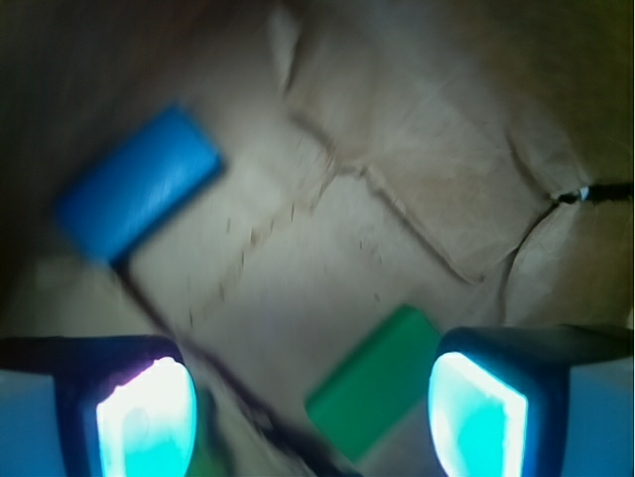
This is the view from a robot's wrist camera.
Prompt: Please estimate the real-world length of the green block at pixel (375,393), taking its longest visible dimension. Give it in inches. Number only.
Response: 2.5

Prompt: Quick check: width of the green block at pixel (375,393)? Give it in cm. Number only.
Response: 3.4

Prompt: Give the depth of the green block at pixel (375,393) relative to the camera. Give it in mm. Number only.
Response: 134

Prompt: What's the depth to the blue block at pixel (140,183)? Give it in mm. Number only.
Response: 128

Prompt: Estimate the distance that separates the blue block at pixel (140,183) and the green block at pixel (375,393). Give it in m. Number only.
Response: 0.128

